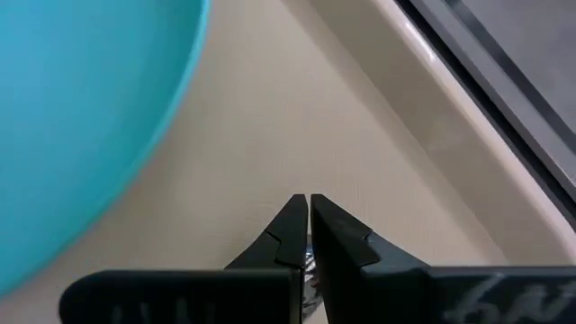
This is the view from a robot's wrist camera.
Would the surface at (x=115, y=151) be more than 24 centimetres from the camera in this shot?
no
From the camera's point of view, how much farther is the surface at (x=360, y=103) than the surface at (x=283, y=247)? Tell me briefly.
7.2 centimetres farther.
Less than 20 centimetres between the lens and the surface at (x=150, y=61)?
yes
